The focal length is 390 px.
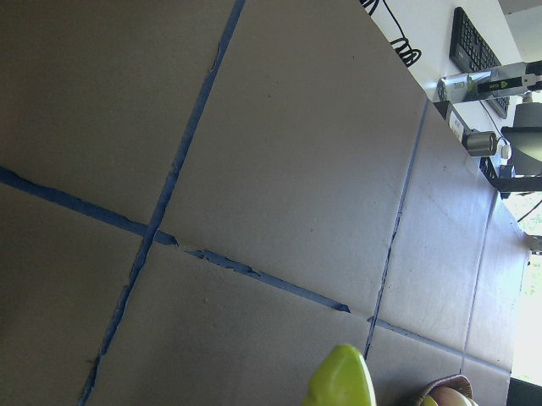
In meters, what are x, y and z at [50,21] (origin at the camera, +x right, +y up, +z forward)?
(-0.159, 0.132, 0.282)

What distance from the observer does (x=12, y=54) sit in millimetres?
266

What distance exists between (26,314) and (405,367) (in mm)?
595

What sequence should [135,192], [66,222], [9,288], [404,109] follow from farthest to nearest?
[404,109] → [135,192] → [66,222] → [9,288]

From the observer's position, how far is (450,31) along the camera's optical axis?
982 millimetres

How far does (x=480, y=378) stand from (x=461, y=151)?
551mm

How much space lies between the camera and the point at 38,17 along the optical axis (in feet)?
0.906

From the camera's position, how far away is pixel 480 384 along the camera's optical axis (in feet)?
3.084

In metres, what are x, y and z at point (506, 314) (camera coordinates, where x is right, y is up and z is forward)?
(0.642, -0.298, 1.070)

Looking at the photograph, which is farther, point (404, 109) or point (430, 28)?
point (430, 28)

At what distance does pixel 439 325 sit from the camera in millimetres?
764

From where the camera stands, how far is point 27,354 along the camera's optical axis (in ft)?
0.911

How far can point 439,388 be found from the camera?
0.697m

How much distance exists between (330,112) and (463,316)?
0.603 metres

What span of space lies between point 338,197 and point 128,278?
0.295m

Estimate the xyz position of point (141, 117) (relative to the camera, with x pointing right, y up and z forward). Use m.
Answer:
(-0.110, 0.073, 0.331)

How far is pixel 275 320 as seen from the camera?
45.0 cm

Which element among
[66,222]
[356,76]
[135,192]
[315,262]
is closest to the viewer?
[66,222]

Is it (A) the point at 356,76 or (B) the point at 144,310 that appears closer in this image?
(B) the point at 144,310

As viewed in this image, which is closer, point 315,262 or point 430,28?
point 315,262

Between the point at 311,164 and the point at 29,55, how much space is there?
0.308m

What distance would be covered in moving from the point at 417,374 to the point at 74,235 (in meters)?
0.640

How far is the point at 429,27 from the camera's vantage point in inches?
35.54
